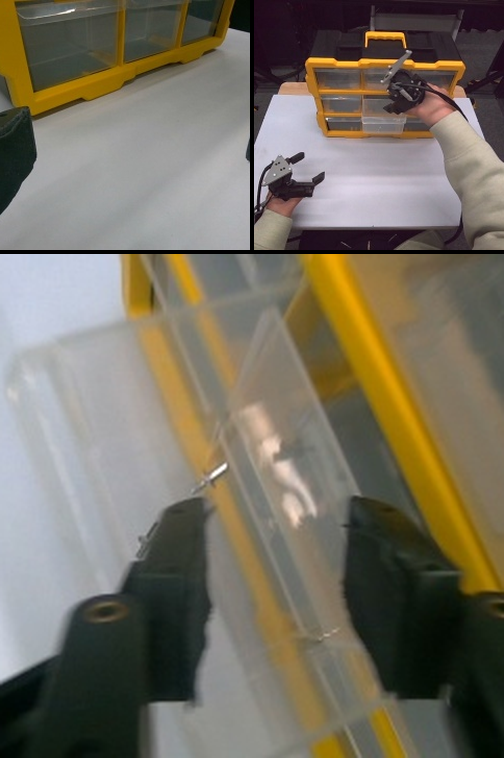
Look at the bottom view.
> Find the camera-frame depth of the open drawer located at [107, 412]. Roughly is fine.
0.33 m
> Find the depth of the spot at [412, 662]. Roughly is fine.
0.08 m
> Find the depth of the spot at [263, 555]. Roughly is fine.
0.30 m
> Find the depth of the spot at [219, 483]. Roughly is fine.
0.30 m
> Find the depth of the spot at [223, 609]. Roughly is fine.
0.31 m
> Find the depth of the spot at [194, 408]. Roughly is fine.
0.32 m
